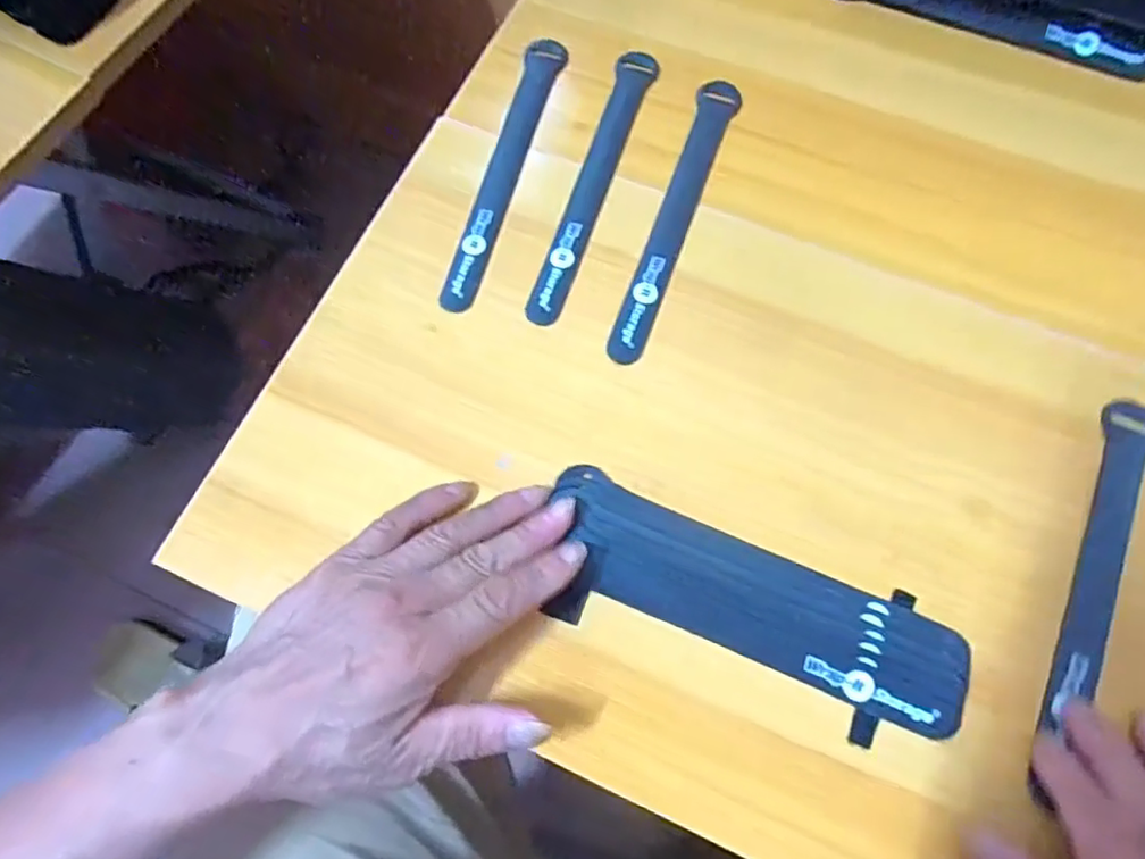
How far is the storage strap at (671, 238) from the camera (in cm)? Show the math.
Endpoints: (725, 82), (623, 364)
True size ≈ 17.1 cm
Size in pixels = √((725 - 623)² + (364 - 82)²) = 300 px
Focal length ≈ 680 px
Distance from the camera = focal length · true size / size in pixels = 680 · 17.1 / 300 = 38.8 cm
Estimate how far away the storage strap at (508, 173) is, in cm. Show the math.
Endpoints: (552, 40), (456, 313)
True size ≈ 17.1 cm
Size in pixels = √((552 - 456)² + (313 - 40)²) = 289 px
Distance from the camera = focal length · true size / size in pixels = 680 · 17.1 / 289 = 40.2 cm
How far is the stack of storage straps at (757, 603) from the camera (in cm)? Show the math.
Endpoints: (570, 535), (965, 699)
True size ≈ 19.8 cm
Size in pixels = √((965 - 570)² + (699 - 535)²) = 428 px
Distance from the camera = focal length · true size / size in pixels = 680 · 19.8 / 428 = 31.5 cm
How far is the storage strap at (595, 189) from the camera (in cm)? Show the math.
Endpoints: (644, 53), (533, 324)
True size ≈ 17.1 cm
Size in pixels = √((644 - 533)² + (324 - 53)²) = 293 px
Distance from the camera = focal length · true size / size in pixels = 680 · 17.1 / 293 = 39.7 cm
